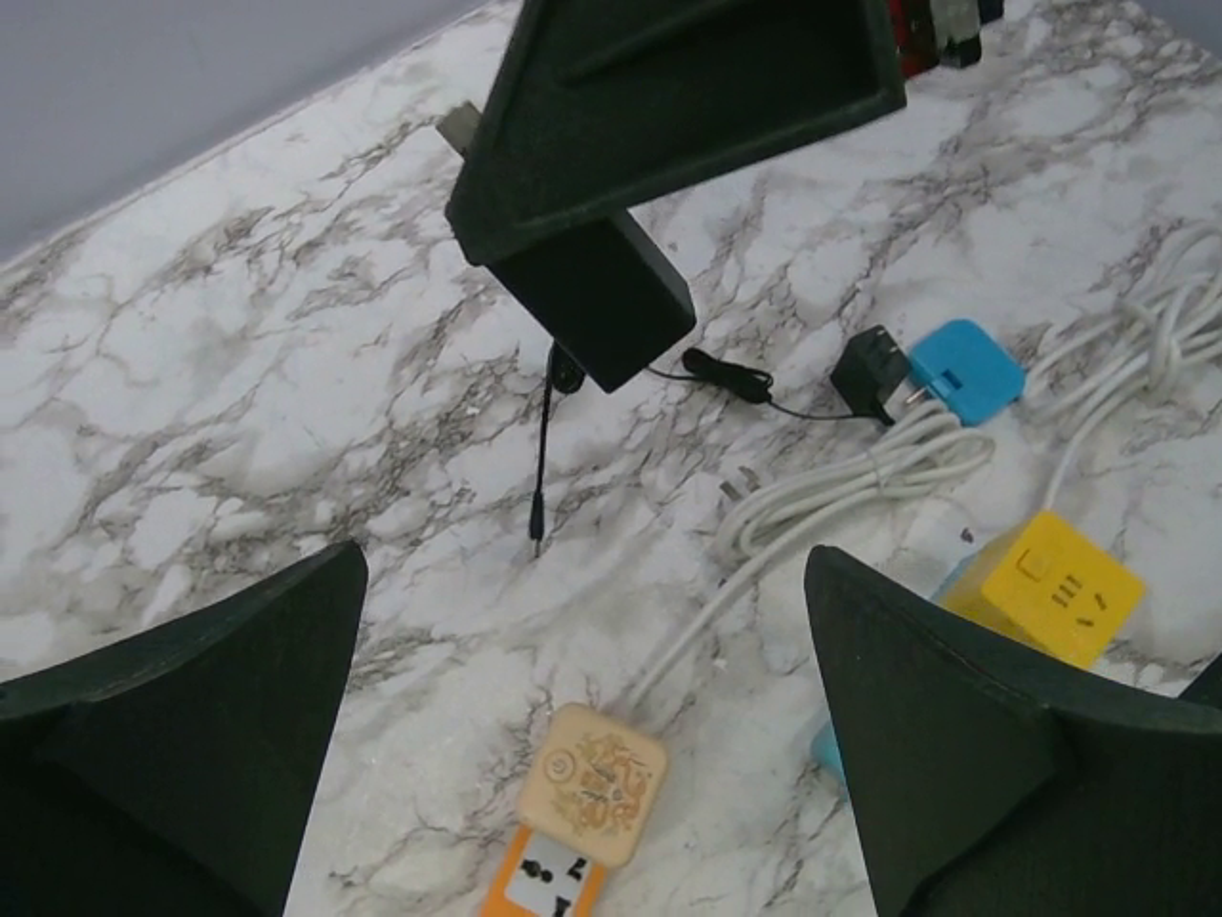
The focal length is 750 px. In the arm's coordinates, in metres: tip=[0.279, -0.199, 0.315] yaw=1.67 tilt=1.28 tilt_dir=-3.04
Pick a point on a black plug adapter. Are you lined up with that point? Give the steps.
Black plug adapter: at (871, 367)
Where the gripper would land if it went straight down: (625, 711)
Offset right in the image ≈ 0.151 m
Offset up in the image ≈ 0.190 m
Image right, in the arm's axes = (cos(yaw), sin(yaw)) = (cos(1.67), sin(1.67)) = (-0.099, 0.995)
Image up, in the arm's axes = (-sin(yaw), cos(yaw)) = (-0.995, -0.099)
Move = offset right × image right + offset up × image up = 0.151 × (-0.099, 0.995) + 0.190 × (-0.995, -0.099) = (-0.204, 0.131) m
Target = tip + move = (0.279, -0.199) + (-0.204, 0.131) = (0.075, -0.068) m
Length of the move = √((-0.204)² + 0.131²) = 0.242 m
Lined up (within 0.02 m)? 0.242 ≥ 0.02, so no
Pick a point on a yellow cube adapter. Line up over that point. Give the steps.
Yellow cube adapter: at (1041, 587)
Where the gripper would land if it went straight down: (625, 711)
Offset right in the image ≈ 0.201 m
Offset up in the image ≈ 0.045 m
Image right, in the arm's axes = (cos(yaw), sin(yaw)) = (cos(1.67), sin(1.67)) = (-0.099, 0.995)
Image up, in the arm's axes = (-sin(yaw), cos(yaw)) = (-0.995, -0.099)
Move = offset right × image right + offset up × image up = 0.201 × (-0.099, 0.995) + 0.045 × (-0.995, -0.099) = (-0.065, 0.196) m
Target = tip + move = (0.279, -0.199) + (-0.065, 0.196) = (0.214, -0.003) m
Length of the move = √((-0.065)² + 0.196²) = 0.206 m
Lined up before the move (within 0.02 m)? 0.206 ≥ 0.02, so no
